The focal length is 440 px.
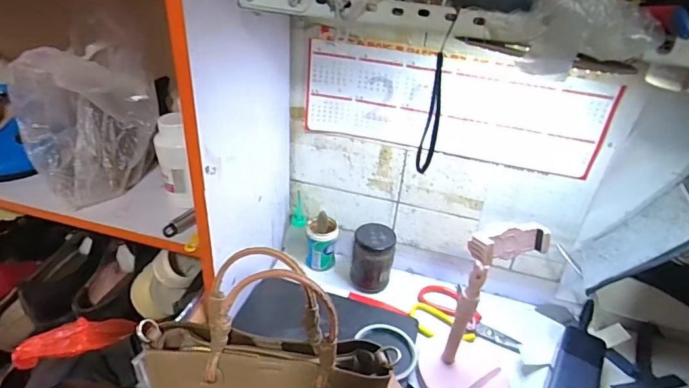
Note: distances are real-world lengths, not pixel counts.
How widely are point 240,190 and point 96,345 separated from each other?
268mm

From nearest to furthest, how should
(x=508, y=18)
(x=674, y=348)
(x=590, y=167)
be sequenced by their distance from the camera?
(x=508, y=18)
(x=590, y=167)
(x=674, y=348)

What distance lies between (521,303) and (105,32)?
2.416 feet

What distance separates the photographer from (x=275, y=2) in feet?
1.406

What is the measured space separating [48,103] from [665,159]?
0.796m

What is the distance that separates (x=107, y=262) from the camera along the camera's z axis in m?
0.647

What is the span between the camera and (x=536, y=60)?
1.048 ft

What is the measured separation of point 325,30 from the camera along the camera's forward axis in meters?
0.612

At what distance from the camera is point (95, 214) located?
0.595m

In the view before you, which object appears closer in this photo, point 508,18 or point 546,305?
point 508,18

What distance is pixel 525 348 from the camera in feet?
2.331

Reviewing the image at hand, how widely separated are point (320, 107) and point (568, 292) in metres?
0.489

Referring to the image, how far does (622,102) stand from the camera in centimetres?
53.7

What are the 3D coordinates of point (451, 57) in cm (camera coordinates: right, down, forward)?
(14.4, -18.3, 58.6)

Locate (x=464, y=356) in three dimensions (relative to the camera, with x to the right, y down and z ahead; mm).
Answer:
(163, 221, 594)

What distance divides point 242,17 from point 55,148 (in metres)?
0.348

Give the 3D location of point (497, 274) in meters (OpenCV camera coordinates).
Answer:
(0.254, 0.133, 0.725)

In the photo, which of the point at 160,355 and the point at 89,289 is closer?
the point at 160,355

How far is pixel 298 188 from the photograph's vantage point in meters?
0.761

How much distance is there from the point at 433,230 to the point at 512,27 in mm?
407

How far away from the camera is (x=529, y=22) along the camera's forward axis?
0.354 meters

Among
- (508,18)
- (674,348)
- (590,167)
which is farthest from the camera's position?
(674,348)

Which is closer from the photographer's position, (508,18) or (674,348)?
(508,18)
